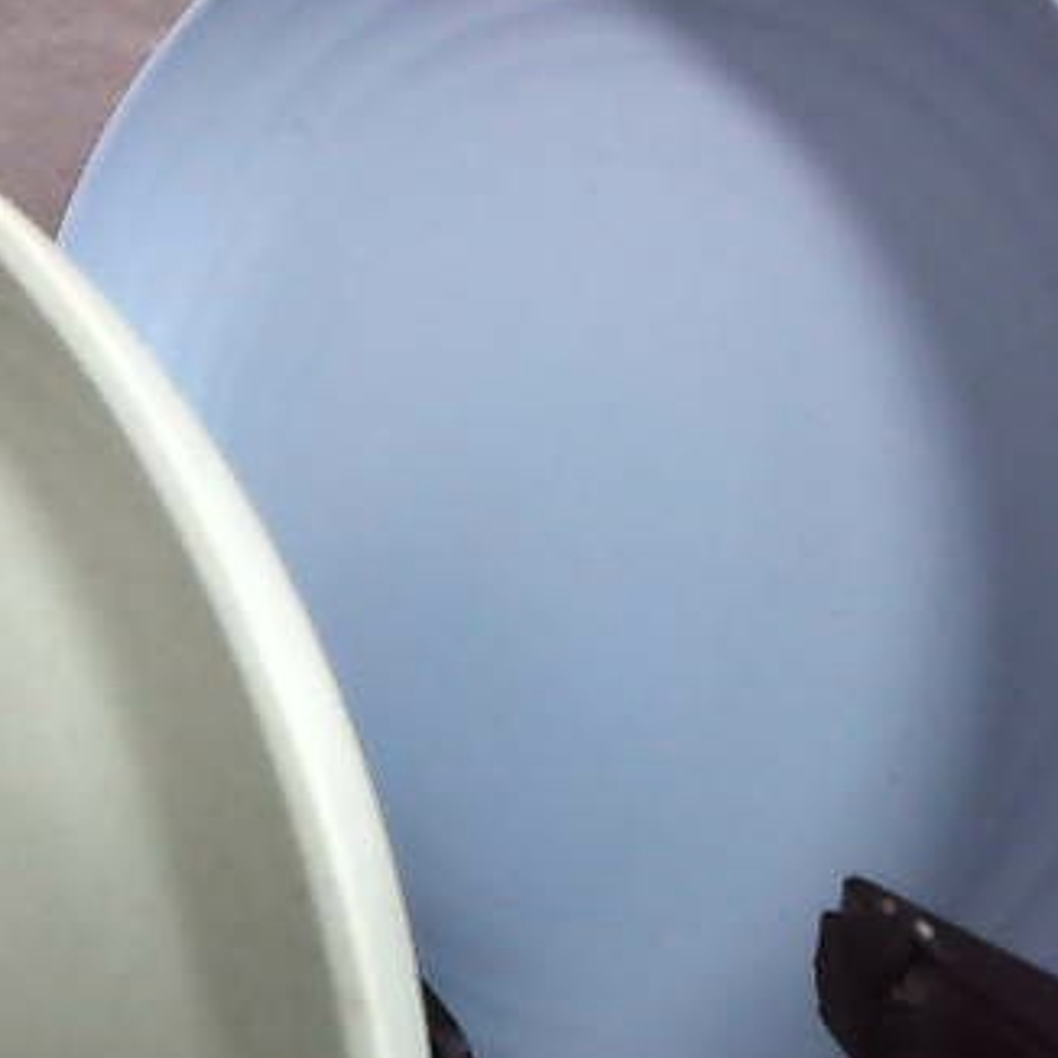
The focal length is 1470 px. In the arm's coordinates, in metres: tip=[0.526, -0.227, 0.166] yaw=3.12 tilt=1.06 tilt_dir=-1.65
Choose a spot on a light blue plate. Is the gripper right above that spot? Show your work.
Light blue plate: at (738, 540)
Spot straight below the gripper: (334, 936)
Gap right in the image ≈ 0.059 m
Gap up in the image ≈ 0.078 m
Image right, in the arm's axes = (cos(yaw), sin(yaw)) = (cos(3.12), sin(3.12)) = (-1.000, 0.022)
Image up, in the arm's axes = (-sin(yaw), cos(yaw)) = (-0.022, -1.000)
Move = gap right × image right + gap up × image up = 0.059 × (-1.000, 0.022) + 0.078 × (-0.022, -1.000) = (-0.061, -0.077) m
New position = tip + move = (0.526, -0.227) + (-0.061, -0.077) = (0.465, -0.304) m
Distance to move = √((-0.061)² + (-0.077)²) = 0.098 m
Lined up (within 0.02 m)? 0.098 ≥ 0.02, so no
